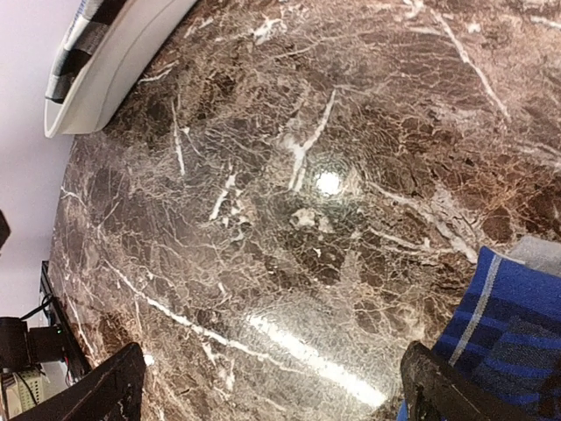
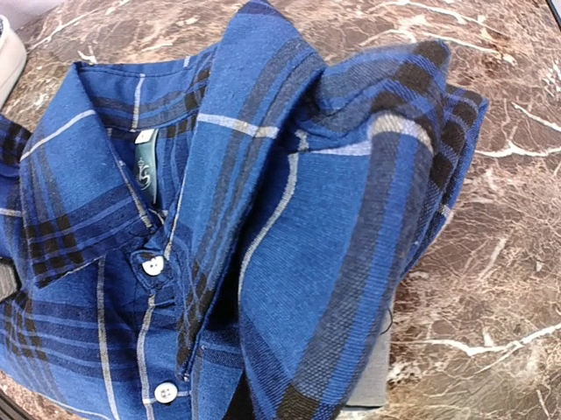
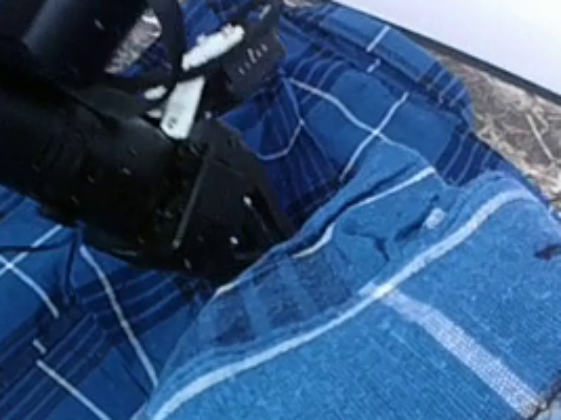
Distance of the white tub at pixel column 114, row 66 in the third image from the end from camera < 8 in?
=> no
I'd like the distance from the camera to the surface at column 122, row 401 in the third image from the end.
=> 3 in
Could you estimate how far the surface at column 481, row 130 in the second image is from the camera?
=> 8 in
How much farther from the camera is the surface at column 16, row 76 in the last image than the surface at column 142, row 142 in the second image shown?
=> 5 in
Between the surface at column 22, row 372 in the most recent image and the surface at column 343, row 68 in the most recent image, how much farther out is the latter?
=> 5 in
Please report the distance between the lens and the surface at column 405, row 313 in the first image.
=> 6 in
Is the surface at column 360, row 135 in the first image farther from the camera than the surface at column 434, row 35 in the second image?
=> no
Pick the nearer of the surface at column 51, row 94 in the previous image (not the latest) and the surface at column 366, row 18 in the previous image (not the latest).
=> the surface at column 366, row 18 in the previous image (not the latest)
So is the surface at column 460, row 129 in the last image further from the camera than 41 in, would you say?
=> no
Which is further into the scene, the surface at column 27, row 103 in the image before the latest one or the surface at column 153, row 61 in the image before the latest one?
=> the surface at column 27, row 103 in the image before the latest one
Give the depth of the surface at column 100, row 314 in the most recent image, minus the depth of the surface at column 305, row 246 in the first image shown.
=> 8 in
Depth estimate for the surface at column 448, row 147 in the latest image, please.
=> 19 in
